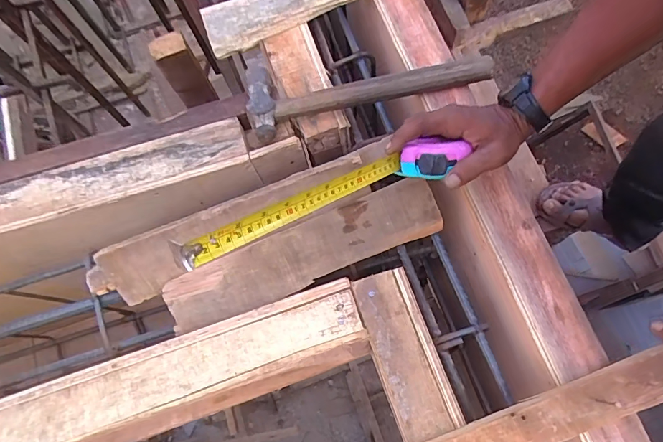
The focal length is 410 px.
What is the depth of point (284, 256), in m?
0.50
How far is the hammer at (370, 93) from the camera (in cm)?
53.6
